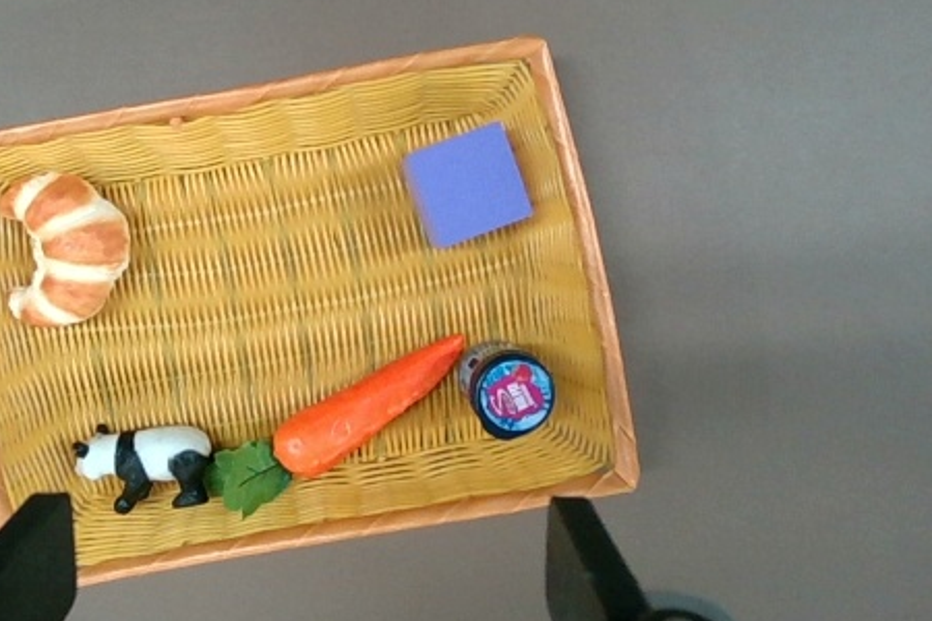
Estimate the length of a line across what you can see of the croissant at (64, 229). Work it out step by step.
Real size ≈ 9.3 cm
Edges: (59, 175), (74, 322)
Size in the image = √((74 − 59)² + (322 − 175)²) = 148 px
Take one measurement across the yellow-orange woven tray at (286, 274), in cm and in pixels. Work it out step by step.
Real size ≈ 27.8 cm
Edges: (236, 91), (318, 542)
Size in the image = √((318 − 236)² + (542 − 91)²) = 458 px
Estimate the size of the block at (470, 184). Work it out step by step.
Real size ≈ 6.3 cm
Edges: (417, 204), (516, 168)
Size in the image = √((516 − 417)² + (204 − 168)²) = 105 px
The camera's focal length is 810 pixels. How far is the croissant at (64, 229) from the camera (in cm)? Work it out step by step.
Distance = focal length × real size / size in the image = 810 × 9.3 / 148 = 50.9 cm
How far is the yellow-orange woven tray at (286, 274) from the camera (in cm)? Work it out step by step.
Distance = focal length × real size / size in the image = 810 × 27.8 / 458 = 49.2 cm
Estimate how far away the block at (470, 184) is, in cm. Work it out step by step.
Distance = focal length × real size / size in the image = 810 × 6.3 / 105 = 48.6 cm
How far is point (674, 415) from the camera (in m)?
0.548
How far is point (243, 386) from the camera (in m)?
0.544
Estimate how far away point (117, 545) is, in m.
0.506
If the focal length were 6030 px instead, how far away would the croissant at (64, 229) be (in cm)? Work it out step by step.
Distance = focal length × real size / size in the image = 6030 × 9.3 / 148 = 378.9 cm
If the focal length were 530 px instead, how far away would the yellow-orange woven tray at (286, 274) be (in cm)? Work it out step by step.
Distance = focal length × real size / size in the image = 530 × 27.8 / 458 = 32.2 cm
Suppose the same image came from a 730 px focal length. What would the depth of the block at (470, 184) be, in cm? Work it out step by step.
Distance = focal length × real size / size in the image = 730 × 6.3 / 105 = 43.8 cm
